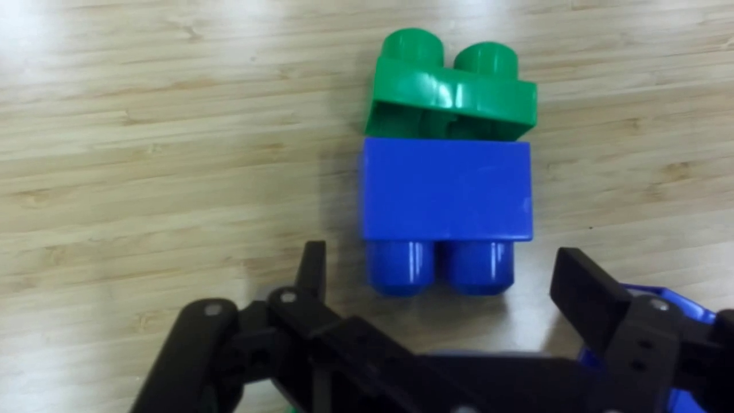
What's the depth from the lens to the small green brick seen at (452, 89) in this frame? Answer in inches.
Around 6.1 inches
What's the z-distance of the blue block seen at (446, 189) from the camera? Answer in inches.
Around 6.0 inches
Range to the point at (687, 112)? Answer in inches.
Around 7.8 inches
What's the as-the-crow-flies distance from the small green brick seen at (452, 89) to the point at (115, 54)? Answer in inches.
Around 5.4 inches
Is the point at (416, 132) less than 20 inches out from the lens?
Yes
